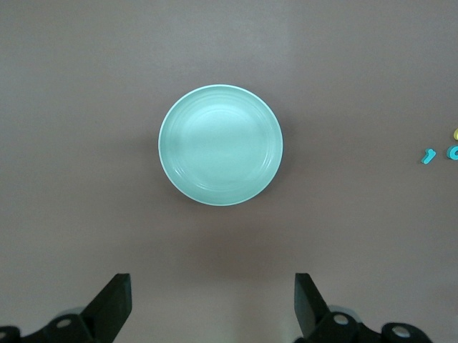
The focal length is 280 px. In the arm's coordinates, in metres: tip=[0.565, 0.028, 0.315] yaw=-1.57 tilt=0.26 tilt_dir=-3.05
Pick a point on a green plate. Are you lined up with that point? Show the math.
Green plate: pixel (222, 139)
Going straight down, the gripper lands at: (219, 147)
Gap right in the image ≈ 0.004 m
Gap up in the image ≈ 0.014 m
Image right, in the arm's axes = (cos(yaw), sin(yaw)) = (cos(-1.57), sin(-1.57)) = (0.001, -1.000)
Image up, in the arm's axes = (-sin(yaw), cos(yaw)) = (1.000, 0.001)
Move = gap right × image right + gap up × image up = 0.004 × (0.001, -1.000) + 0.014 × (1.000, 0.001) = (0.014, -0.004) m
Goal = tip + move = (0.565, 0.028) + (0.014, -0.004) = (0.579, 0.024) m
Length of the move = √(0.014² + (-0.004)²) = 0.015 m
Lined up (within 0.02 m)? 0.015 < 0.02, so yes
